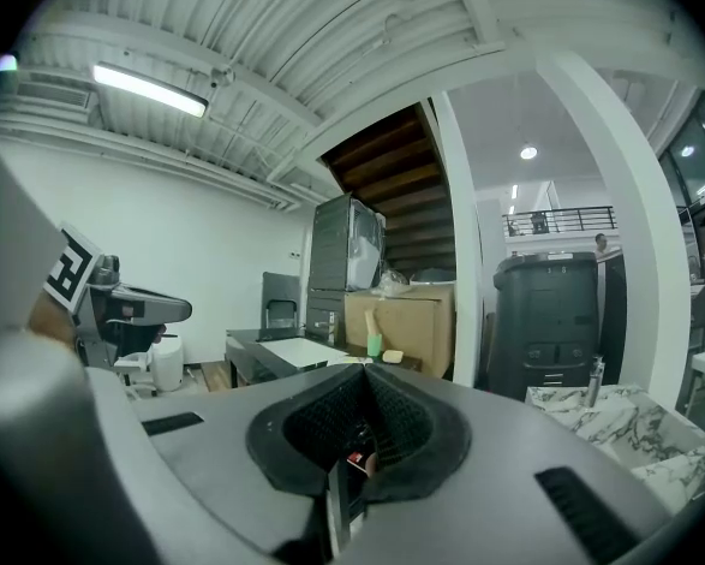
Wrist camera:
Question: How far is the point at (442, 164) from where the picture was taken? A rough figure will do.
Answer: 1.5m

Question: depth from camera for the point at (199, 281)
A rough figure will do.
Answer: 2.1m

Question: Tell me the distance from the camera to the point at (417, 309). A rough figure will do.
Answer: 0.7m

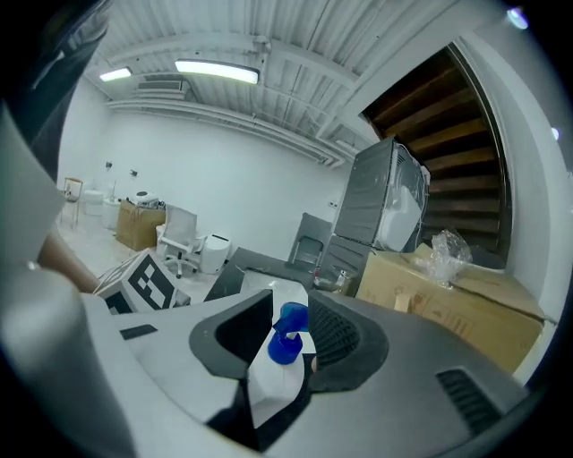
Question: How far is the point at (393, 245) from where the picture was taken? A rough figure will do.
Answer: 0.7m

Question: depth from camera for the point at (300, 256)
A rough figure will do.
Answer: 2.5m

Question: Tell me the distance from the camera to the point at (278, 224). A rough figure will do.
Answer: 2.6m

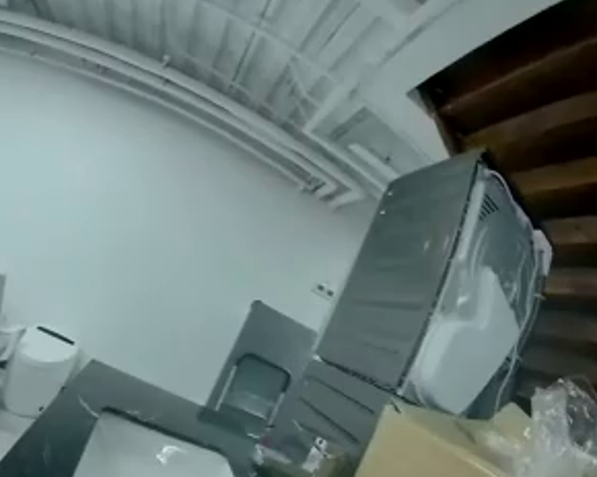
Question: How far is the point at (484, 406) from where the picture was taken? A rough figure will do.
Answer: 0.9m

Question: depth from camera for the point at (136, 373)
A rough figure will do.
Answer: 2.0m

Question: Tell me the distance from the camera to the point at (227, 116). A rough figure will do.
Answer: 2.5m

